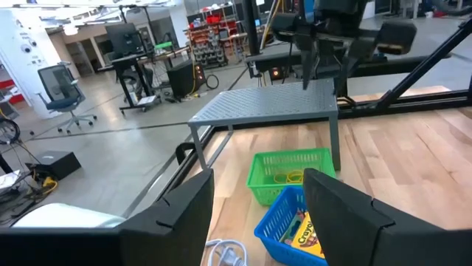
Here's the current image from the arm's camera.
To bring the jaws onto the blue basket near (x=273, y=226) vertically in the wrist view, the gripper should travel nineteen centimetres down.
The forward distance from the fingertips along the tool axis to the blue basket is nineteen centimetres.
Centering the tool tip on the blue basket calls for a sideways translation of four centimetres right.
